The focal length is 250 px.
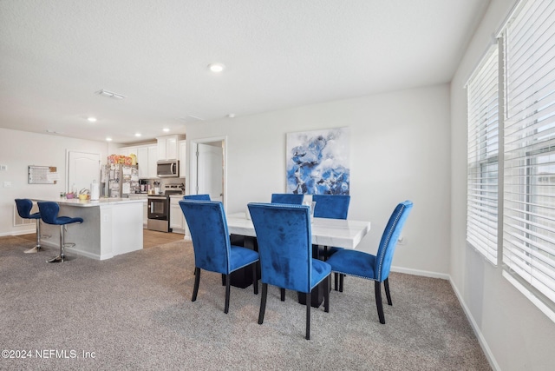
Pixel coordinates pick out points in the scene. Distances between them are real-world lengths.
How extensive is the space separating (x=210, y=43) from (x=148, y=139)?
5429 millimetres

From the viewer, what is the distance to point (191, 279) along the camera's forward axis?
2945 mm

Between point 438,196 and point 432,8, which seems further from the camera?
point 438,196

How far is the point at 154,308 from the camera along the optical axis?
2.25m

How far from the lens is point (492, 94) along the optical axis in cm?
175

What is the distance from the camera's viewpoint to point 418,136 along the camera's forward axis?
10.2 feet

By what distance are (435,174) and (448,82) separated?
1080 mm

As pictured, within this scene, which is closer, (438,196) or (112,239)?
(438,196)

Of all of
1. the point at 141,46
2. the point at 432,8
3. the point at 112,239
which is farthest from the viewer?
the point at 112,239

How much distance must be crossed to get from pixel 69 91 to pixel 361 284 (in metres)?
4.29

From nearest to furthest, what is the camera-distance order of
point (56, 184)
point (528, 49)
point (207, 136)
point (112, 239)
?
point (528, 49) → point (112, 239) → point (207, 136) → point (56, 184)

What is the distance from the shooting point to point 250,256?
2434 millimetres

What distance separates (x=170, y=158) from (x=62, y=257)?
2.92m

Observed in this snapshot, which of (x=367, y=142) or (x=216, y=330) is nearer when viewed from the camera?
(x=216, y=330)

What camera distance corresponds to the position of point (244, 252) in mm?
2453

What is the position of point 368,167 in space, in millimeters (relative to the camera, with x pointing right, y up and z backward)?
(1228, 247, -3400)

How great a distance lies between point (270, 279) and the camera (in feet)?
6.39

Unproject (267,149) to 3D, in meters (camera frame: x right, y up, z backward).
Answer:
(-0.17, 0.61, -4.18)

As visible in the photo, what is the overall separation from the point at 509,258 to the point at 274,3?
6.96 feet

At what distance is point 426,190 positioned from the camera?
10.1 feet

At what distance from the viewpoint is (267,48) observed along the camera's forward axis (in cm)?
224

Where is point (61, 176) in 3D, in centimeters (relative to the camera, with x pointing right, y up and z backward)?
(-543, 22, -629)

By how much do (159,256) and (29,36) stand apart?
2.95m
